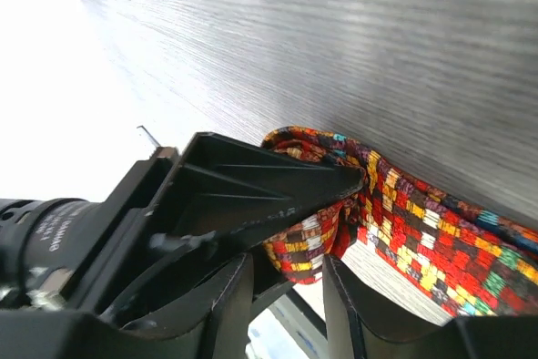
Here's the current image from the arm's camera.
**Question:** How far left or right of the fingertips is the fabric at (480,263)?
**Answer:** right 72 millimetres

